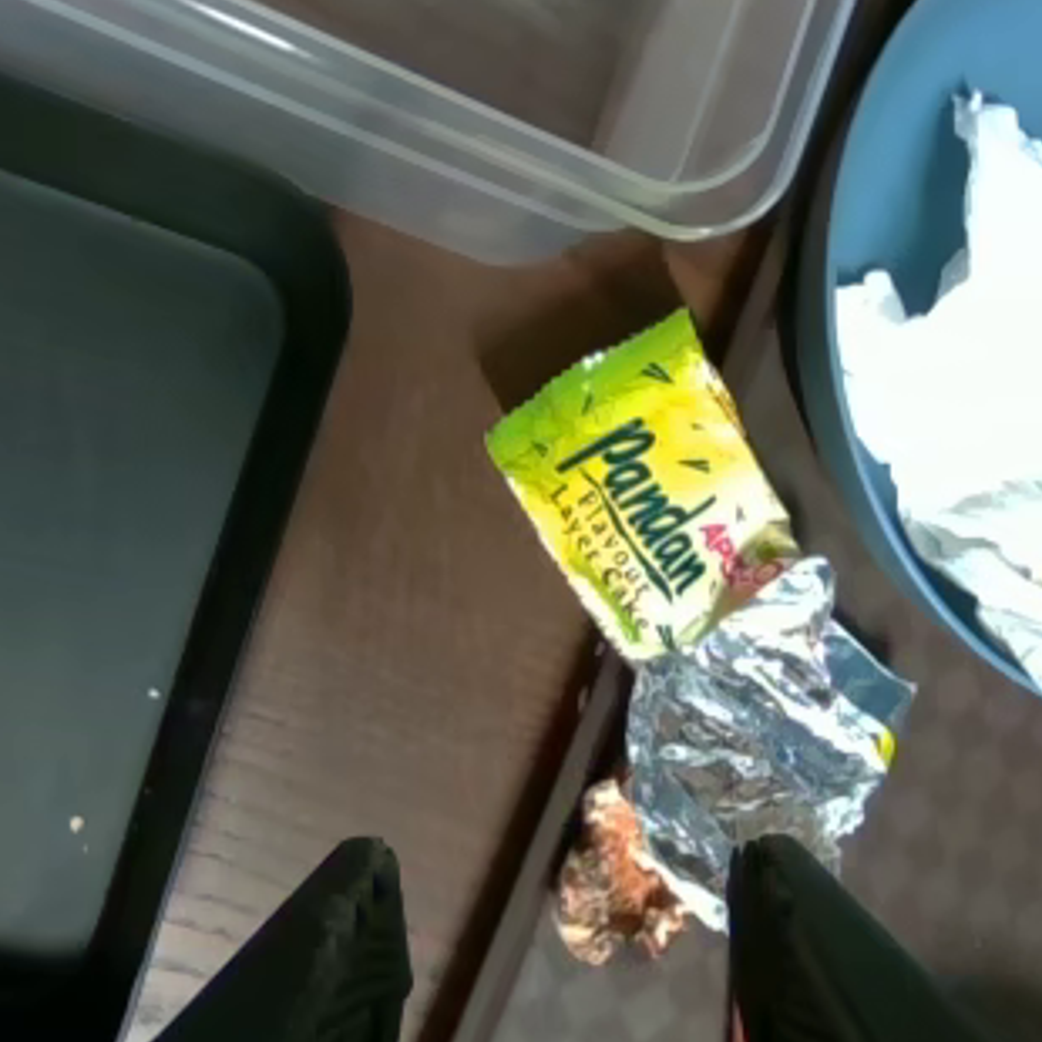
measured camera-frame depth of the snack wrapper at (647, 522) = 25 centimeters.
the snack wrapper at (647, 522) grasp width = 5 centimeters.
